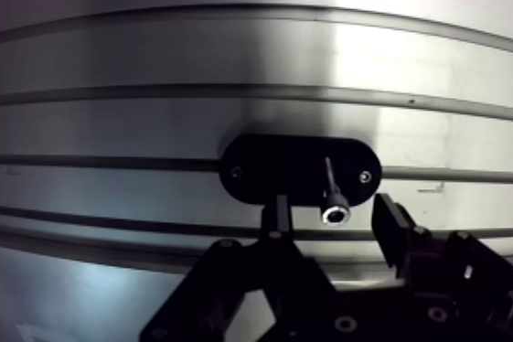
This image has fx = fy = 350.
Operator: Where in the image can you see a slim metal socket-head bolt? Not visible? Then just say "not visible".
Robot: (331, 186)
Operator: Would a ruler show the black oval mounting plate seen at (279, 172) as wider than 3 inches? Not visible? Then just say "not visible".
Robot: no
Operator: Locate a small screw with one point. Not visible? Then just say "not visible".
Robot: (237, 170)
